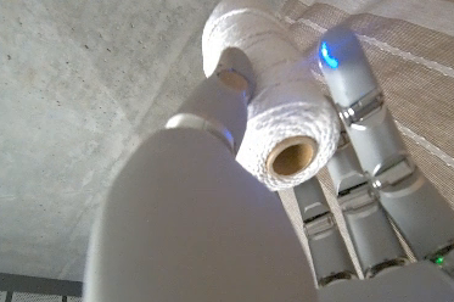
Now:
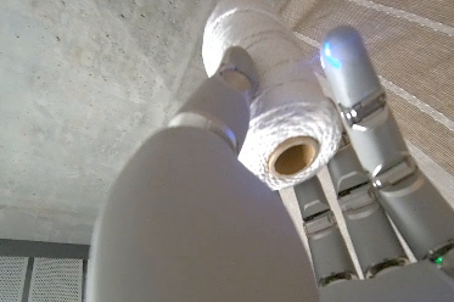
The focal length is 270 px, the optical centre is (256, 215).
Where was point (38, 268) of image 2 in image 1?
out of view
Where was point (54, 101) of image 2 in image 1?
out of view
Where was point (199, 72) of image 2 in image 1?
[163, 111]
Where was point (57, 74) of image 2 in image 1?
[3, 92]
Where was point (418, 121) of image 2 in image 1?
hidden
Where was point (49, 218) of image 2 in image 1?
out of view
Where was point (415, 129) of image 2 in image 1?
hidden
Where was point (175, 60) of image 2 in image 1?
[140, 96]
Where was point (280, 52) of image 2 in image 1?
moved
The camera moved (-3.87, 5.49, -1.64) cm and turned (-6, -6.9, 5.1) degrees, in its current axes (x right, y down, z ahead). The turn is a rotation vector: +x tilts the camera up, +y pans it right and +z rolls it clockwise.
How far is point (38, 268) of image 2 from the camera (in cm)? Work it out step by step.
In image 1: out of view, so can't triangulate
Depth by eye ≈ 109.0 cm
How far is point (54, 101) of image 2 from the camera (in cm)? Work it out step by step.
In image 1: out of view, so can't triangulate
Depth by eye ≈ 85.1 cm
